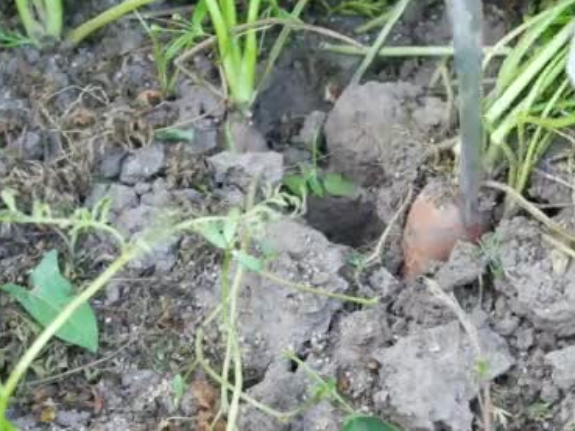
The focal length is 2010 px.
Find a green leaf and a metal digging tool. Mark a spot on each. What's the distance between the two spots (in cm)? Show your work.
Green leaf: pixel (55, 302), depth ≈ 93.2 cm
Metal digging tool: pixel (466, 70), depth ≈ 90.1 cm
Offset across the image ≈ 21.7 cm
Depth offset = 93.2 - 90.1 = 3.1 cm
Straight-line distance = √(offset across the image² + depth offset²) = √(21.7² + 3.1²) = 21.9 cm
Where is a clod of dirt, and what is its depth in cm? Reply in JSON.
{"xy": [287, 304], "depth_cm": 94.3}
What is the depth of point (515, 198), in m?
0.956
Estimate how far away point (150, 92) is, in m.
1.035
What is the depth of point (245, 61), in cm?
103.0
